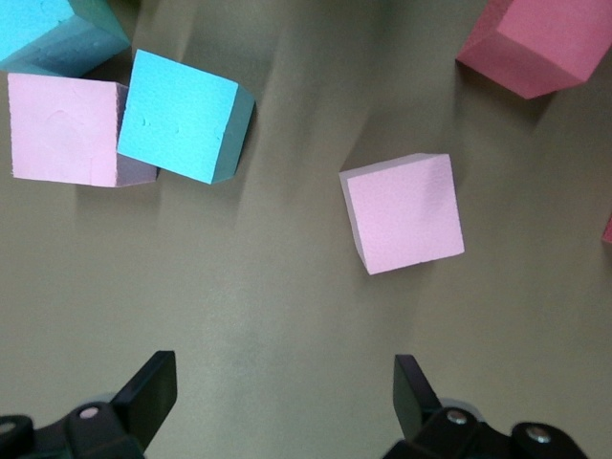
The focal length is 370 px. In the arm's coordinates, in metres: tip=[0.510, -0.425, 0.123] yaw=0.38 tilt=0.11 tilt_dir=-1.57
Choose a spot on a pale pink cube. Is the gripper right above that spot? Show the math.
Pale pink cube: pixel (64, 119)
Spot straight below the gripper: (302, 281)
Gap right in the picture ≈ -0.132 m
Gap up in the picture ≈ 0.120 m
Picture right, in the arm's axes = (cos(yaw), sin(yaw)) = (cos(0.38), sin(0.38)) = (0.929, 0.371)
Picture up, in the arm's axes = (-sin(yaw), cos(yaw)) = (-0.371, 0.929)
Move = gap right × picture right + gap up × picture up = -0.132 × (0.929, 0.371) + 0.120 × (-0.371, 0.929) = (-0.167, 0.063) m
New position = tip + move = (0.510, -0.425) + (-0.167, 0.063) = (0.343, -0.362) m
Distance to move = √((-0.167)² + 0.063²) = 0.178 m
Lined up (within 0.02 m)? 0.178 ≥ 0.02, so no
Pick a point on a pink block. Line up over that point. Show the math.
Pink block: pixel (400, 200)
Spot straight below the gripper: (302, 281)
Gap right in the picture ≈ 0.062 m
Gap up in the picture ≈ 0.070 m
Picture right, in the arm's axes = (cos(yaw), sin(yaw)) = (cos(0.38), sin(0.38)) = (0.929, 0.371)
Picture up, in the arm's axes = (-sin(yaw), cos(yaw)) = (-0.371, 0.929)
Move = gap right × picture right + gap up × picture up = 0.062 × (0.929, 0.371) + 0.070 × (-0.371, 0.929) = (0.032, 0.088) m
New position = tip + move = (0.510, -0.425) + (0.032, 0.088) = (0.542, -0.337) m
Distance to move = √(0.032² + 0.088²) = 0.094 m
Lined up to begin with (within 0.02 m)? 0.094 ≥ 0.02, so no
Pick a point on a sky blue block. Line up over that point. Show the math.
Sky blue block: pixel (187, 115)
Spot straight below the gripper: (302, 281)
Gap right in the picture ≈ -0.059 m
Gap up in the picture ≈ 0.120 m
Picture right, in the arm's axes = (cos(yaw), sin(yaw)) = (cos(0.38), sin(0.38)) = (0.929, 0.371)
Picture up, in the arm's axes = (-sin(yaw), cos(yaw)) = (-0.371, 0.929)
Move = gap right × picture right + gap up × picture up = -0.059 × (0.929, 0.371) + 0.120 × (-0.371, 0.929) = (-0.099, 0.090) m
New position = tip + move = (0.510, -0.425) + (-0.099, 0.090) = (0.411, -0.335) m
Distance to move = √((-0.099)² + 0.090²) = 0.134 m
Lined up to begin with (within 0.02 m)? 0.134 ≥ 0.02, so no
